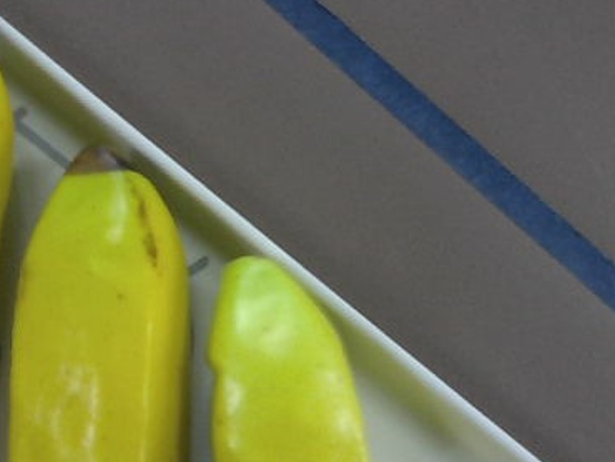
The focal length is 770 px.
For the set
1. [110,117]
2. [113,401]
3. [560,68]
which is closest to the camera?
[113,401]

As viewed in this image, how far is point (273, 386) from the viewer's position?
0.502 ft

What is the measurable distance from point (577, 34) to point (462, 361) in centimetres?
9.2

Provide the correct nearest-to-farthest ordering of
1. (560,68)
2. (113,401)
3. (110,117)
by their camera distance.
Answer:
(113,401) → (110,117) → (560,68)

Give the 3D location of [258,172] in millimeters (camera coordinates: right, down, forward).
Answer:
(-12, -14, 188)

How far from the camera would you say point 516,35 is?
0.656ft

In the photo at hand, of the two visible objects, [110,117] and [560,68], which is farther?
[560,68]

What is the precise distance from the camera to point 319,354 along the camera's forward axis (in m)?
0.158

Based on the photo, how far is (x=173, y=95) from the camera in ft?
0.613

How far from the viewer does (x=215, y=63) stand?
0.189 m

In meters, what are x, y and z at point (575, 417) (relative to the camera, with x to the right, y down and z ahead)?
(0.067, 0.046, 0.194)

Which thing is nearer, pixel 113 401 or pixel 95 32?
pixel 113 401

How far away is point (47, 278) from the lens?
14.7cm

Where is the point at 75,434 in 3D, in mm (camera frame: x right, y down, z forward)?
(-41, 36, 141)

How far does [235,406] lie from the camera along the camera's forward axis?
0.500 ft

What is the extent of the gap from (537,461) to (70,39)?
14.9cm

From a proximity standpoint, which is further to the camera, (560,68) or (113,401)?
(560,68)

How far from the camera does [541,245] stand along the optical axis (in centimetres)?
19.6

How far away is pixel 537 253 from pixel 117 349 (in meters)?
0.108

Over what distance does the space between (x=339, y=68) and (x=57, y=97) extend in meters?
0.068

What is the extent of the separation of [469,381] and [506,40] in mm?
88

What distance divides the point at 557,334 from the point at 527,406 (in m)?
0.019

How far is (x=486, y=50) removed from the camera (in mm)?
198
